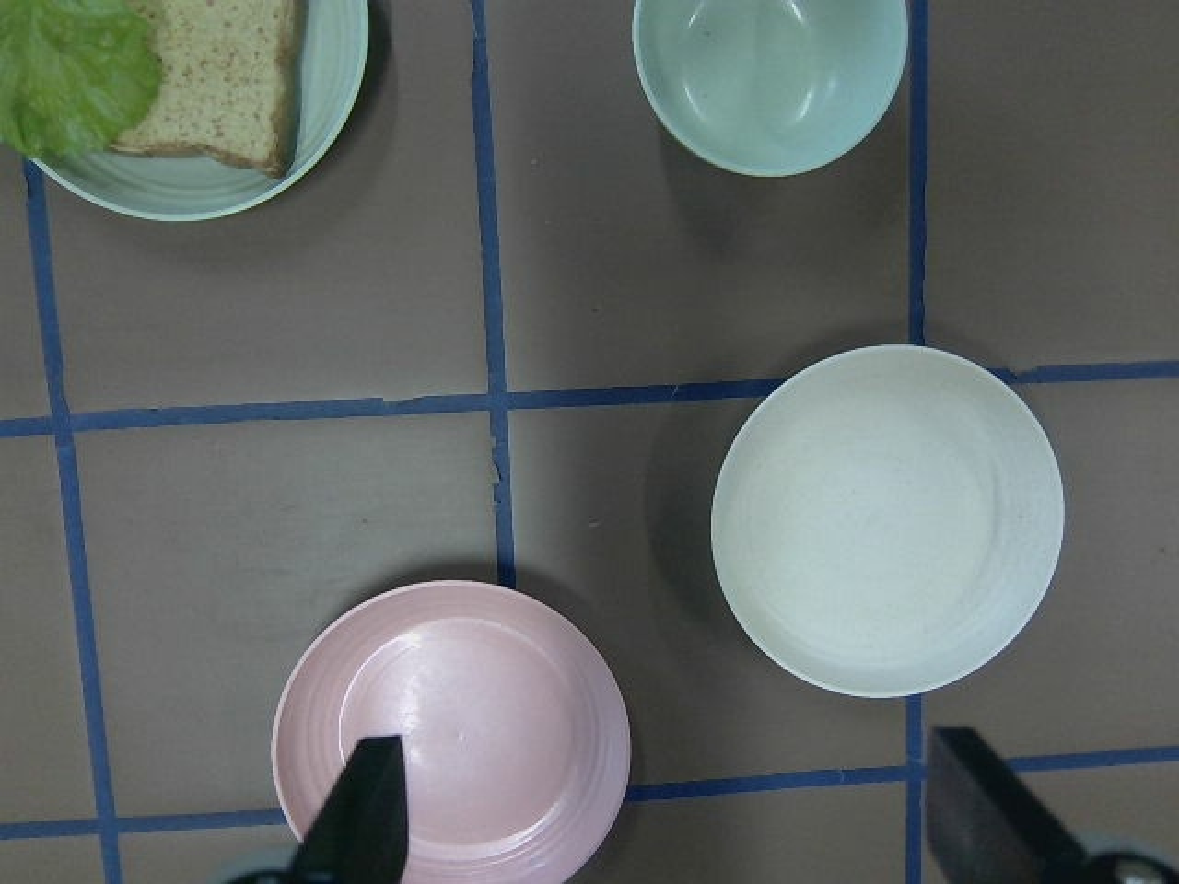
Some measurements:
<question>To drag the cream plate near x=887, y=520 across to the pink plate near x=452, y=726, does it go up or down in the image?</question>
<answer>Down.</answer>
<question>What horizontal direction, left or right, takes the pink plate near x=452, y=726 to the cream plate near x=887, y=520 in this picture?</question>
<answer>Right.</answer>
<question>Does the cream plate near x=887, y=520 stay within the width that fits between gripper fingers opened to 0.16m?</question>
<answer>No.</answer>
